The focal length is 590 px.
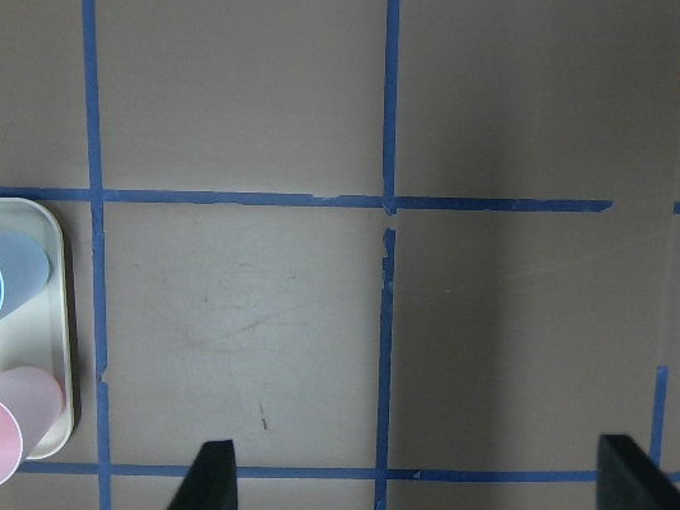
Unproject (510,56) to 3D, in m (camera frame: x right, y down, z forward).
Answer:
(0.137, -0.159, 0.465)

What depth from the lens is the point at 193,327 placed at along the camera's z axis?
508mm

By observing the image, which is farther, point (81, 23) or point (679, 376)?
point (679, 376)

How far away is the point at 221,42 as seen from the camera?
471 mm

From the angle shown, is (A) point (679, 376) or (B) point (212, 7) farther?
(A) point (679, 376)

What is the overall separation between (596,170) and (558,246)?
70 millimetres

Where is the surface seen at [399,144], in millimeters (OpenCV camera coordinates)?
(49, -90, 479)

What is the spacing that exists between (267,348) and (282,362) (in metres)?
0.02

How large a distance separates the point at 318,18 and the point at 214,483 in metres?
0.41

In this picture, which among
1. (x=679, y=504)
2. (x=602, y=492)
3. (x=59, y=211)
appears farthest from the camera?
(x=59, y=211)

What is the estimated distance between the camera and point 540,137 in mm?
474

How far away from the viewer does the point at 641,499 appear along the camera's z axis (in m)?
0.12

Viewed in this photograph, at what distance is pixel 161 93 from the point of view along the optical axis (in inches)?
18.84

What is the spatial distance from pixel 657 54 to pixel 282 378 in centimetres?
40.9

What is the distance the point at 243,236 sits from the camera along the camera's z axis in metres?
0.49

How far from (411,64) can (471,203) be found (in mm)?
123

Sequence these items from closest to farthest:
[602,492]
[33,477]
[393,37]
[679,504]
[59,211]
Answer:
[679,504] → [602,492] → [393,37] → [59,211] → [33,477]

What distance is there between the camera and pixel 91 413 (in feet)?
1.72

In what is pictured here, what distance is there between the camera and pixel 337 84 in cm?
47.3

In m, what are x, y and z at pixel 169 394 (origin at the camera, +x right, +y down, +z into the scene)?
(-0.146, 0.120, 0.518)

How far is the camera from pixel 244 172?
486 millimetres

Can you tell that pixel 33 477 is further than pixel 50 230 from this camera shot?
Yes

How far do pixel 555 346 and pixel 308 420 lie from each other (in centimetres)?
22.2
